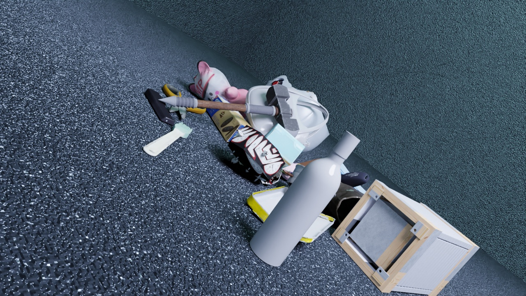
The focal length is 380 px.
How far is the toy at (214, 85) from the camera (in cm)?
110.8
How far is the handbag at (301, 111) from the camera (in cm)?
100.0
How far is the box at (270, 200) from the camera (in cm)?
67.9
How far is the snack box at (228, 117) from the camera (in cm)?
97.1
